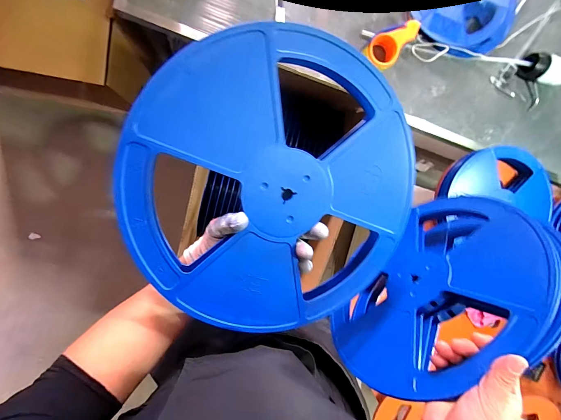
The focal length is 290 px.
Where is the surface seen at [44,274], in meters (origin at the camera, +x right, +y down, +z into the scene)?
(-0.934, 0.255, 1.130)

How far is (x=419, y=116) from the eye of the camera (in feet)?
2.77

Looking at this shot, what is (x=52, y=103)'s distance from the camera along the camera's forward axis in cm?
105.0

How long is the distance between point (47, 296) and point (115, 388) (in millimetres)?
1152

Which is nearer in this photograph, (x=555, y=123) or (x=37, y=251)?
(x=555, y=123)

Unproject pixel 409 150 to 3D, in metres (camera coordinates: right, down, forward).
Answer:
(0.155, -0.072, 0.344)

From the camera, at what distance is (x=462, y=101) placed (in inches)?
34.08

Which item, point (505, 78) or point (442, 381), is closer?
point (442, 381)

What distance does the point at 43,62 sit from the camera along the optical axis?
0.82 meters

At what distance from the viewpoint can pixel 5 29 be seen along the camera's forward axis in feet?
2.58

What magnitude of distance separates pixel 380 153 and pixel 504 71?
835 millimetres

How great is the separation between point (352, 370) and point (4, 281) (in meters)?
1.34

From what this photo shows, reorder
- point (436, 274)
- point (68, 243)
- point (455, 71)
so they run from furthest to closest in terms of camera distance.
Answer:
point (68, 243)
point (455, 71)
point (436, 274)

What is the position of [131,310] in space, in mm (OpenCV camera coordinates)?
(-167, 113, 320)

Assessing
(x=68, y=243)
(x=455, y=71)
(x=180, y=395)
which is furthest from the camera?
(x=68, y=243)

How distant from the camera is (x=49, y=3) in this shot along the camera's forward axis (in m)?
0.76

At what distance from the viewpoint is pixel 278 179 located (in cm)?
30.8

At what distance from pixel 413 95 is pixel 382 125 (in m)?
0.63

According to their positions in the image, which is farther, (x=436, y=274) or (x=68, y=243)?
(x=68, y=243)

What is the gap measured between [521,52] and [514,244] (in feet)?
2.81

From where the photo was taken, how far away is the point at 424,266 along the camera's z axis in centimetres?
43.3

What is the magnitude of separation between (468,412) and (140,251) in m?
0.35

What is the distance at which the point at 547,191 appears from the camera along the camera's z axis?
748 millimetres
